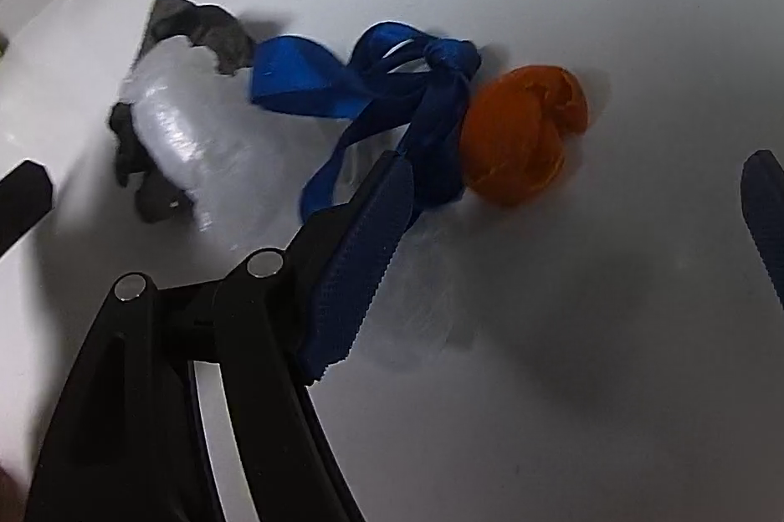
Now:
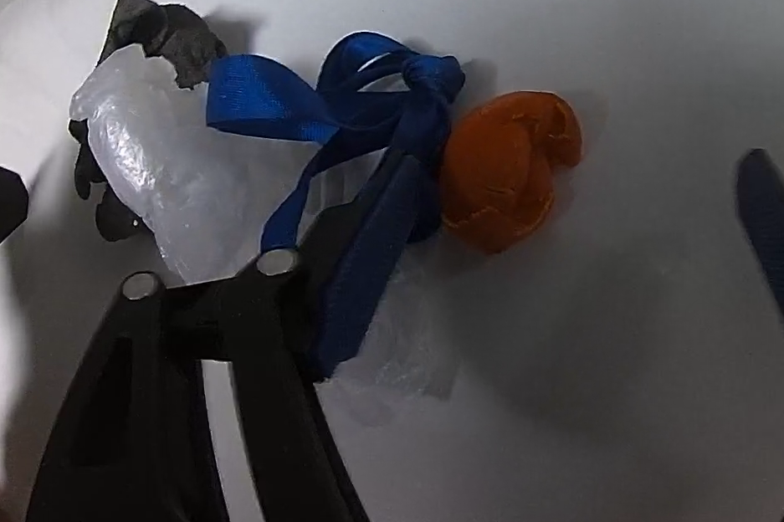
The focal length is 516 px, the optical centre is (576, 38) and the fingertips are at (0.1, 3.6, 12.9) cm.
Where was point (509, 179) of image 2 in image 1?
[523, 140]
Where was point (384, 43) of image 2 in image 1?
[407, 31]
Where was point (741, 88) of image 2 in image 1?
[737, 66]
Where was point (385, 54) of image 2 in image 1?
[408, 41]
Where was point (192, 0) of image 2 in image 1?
[223, 1]
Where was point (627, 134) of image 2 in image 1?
[630, 105]
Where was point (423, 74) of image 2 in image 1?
[444, 55]
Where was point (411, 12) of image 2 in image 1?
[430, 4]
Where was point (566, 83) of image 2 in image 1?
[573, 60]
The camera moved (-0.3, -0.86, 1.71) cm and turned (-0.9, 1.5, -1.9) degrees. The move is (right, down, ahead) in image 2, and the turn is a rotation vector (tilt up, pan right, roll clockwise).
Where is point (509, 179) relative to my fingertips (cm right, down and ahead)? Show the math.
Same point in image 1: (523, 140)
Lens distortion: small
With the camera's turn undone = (523, 140) rotated by (0.9, -1.5, 1.9) degrees = (506, 130)
Parallax in y = 130 - 179 = -49 px
Pixels from centre = 130 - 38 = 92 px
Depth = (focal length * move down - pixels from centre * move ahead) / parallax = (516 * (-0.86) - 92 * 1.71) / (-49) = (-443.76 - 157.32) / (-49) = -601.08 / (-49) = 12.3 cm
Right of the camera = (x - centre x) * depth / focal length = (509 - 576) * 12.3 / 516 = -1.6 cm
Down from the camera = (y - centre y) * depth / focal length = (179 - 38) * 12.3 / 516 = 3.4 cm
From the fingertips = (right, down, depth) - fingertips = (-1.6, 3.4, 12.3) - (0.1, 3.6, 12.9) = (-1.7, -0.2, -0.6) cm
Is that point where the fingertips would close? yes
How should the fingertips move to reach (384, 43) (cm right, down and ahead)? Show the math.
Same point in image 1: (407, 31)
Lens distortion: small
With the camera's turn undone = (407, 31) rotated by (0.9, -1.5, 1.9) degrees = (392, 17)
Parallax in y = 17 - 43 = -26 px
Pixels from centre = 17 - 38 = -21 px
Depth = (focal length * move down - pixels from centre * move ahead) / parallax = (516 * (-0.86) - (-21) * 1.71) / (-26) = (-443.76 - (-35.91)) / (-26) = -407.85 / (-26) = 15.7 cm
Right of the camera ~ -6.1 cm
Down from the camera ~ 0.1 cm
From the fingertips = (right, down, depth) - fingertips = (-6.1, 0.1, 15.7) - (0.1, 3.6, 12.9) = (-6.2, -3.5, 2.8) cm
Is that point where the fingertips would close? no
